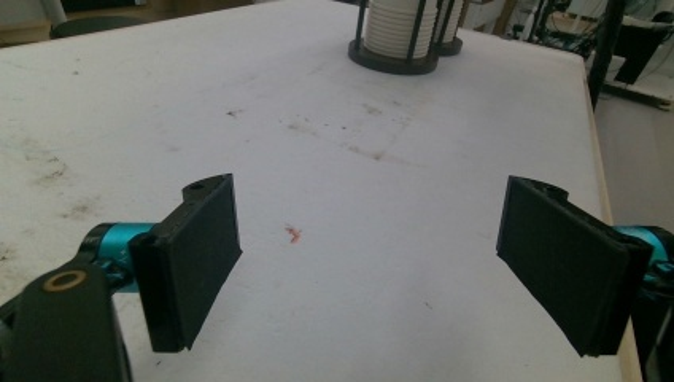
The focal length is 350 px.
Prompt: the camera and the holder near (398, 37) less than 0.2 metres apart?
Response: nope

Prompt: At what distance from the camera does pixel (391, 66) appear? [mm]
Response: 372 millimetres from the camera.

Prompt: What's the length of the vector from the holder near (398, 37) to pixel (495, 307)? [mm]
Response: Around 306 millimetres, point to point.

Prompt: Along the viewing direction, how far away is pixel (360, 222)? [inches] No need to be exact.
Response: About 7 inches.

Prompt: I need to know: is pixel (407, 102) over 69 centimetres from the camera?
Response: nope

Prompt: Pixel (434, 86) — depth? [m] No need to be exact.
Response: About 0.36 metres from the camera.

